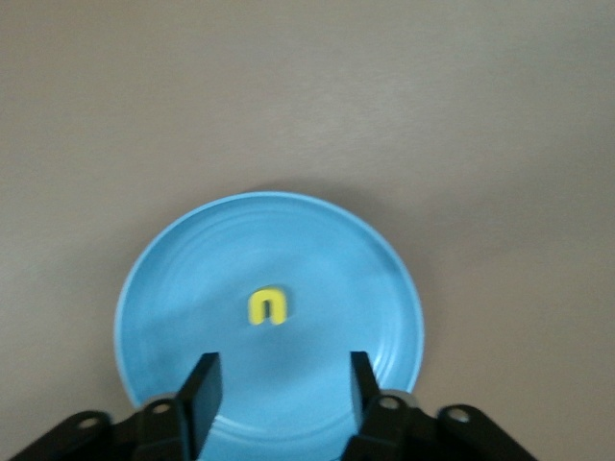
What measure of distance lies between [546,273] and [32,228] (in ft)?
1.177

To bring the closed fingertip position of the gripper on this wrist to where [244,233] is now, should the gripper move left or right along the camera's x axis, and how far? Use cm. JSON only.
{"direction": "left", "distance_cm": 3.2}

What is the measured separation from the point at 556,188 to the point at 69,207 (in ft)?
1.092

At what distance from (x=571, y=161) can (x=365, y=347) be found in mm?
190

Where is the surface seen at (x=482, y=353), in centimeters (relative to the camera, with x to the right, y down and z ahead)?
(12.7, 9.0, 27.1)

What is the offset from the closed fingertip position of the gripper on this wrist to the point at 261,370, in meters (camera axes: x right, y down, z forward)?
(-0.023, 0.038, 0.099)

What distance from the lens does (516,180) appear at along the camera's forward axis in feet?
0.831

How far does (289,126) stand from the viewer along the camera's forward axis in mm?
245

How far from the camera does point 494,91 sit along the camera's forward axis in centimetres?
24.4

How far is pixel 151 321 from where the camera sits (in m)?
0.249

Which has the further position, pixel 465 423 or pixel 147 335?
pixel 147 335

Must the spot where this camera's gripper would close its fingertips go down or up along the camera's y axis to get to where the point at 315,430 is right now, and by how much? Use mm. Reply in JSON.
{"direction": "down", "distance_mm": 83}

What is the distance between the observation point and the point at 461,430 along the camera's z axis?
9.9 cm

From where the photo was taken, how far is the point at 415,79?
0.242 m

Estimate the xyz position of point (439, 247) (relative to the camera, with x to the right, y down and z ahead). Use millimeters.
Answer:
(91, 11, 259)

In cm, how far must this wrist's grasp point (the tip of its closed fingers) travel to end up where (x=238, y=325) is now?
10.0

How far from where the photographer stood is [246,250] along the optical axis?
0.824ft

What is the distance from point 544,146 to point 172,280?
0.267 m

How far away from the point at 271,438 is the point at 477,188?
0.228m

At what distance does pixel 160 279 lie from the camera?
24.5cm

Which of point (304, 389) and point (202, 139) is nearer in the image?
point (202, 139)

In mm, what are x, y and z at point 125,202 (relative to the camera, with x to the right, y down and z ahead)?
(-124, -20, 249)

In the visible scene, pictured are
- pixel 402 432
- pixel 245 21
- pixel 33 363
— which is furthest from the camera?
pixel 33 363

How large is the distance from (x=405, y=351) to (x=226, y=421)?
0.448 ft

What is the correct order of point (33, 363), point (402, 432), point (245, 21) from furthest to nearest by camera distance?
point (33, 363), point (245, 21), point (402, 432)

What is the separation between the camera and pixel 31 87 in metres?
0.237

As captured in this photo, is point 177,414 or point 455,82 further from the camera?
point 455,82
